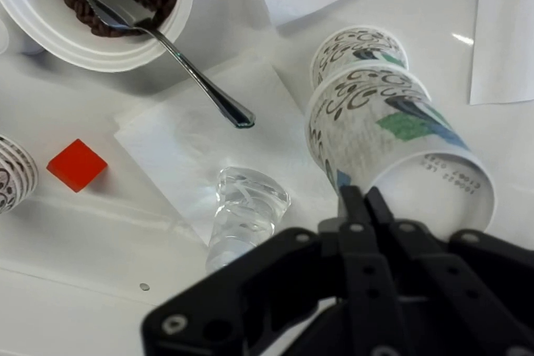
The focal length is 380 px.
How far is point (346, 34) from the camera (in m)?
0.32
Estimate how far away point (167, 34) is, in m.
0.29
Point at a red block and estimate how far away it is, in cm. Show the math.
Pixel: (77, 164)
Edges: (61, 180), (91, 150)
Span in the image = sqrt((91 - 61)^2 + (180 - 150)^2) = 42 px
Physical span: about 4.2 cm
Distance from the camera = focal length * physical span / span in the image = 380 * 4.2 / 42 = 38.0 cm
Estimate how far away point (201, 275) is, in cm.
49.0
